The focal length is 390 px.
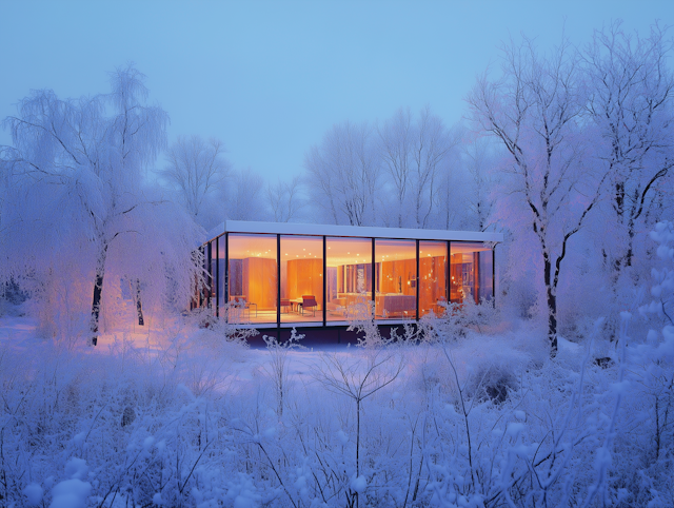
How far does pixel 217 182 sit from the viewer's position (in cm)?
2297

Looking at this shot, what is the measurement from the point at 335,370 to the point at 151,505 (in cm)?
373

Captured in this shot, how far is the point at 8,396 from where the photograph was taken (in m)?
3.33

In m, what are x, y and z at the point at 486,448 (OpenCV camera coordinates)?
(0.95, 1.24, 2.51)

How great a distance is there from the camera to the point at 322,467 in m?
2.33

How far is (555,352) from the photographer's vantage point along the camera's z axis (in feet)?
23.5

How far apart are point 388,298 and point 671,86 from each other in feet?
27.1

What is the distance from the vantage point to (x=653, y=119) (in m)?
8.86

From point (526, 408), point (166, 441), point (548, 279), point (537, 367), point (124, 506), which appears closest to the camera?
point (124, 506)

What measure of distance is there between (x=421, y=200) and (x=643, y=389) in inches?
813

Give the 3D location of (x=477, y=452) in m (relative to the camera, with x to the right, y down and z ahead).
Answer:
(0.87, 1.23, 2.43)

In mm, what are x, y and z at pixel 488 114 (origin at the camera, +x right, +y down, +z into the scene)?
(3316, -3062, 8617)

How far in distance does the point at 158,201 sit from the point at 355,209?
1555 cm

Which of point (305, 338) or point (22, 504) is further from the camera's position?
point (305, 338)

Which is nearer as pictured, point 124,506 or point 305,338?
point 124,506

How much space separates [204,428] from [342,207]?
68.8ft

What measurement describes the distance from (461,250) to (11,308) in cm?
1759

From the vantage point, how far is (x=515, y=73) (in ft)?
28.3

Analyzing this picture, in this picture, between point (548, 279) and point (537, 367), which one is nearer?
point (537, 367)

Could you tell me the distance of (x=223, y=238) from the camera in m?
9.79

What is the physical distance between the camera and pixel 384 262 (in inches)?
449

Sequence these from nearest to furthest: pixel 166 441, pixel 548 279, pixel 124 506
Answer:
pixel 124 506 → pixel 166 441 → pixel 548 279

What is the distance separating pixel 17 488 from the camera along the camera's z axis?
2.32m
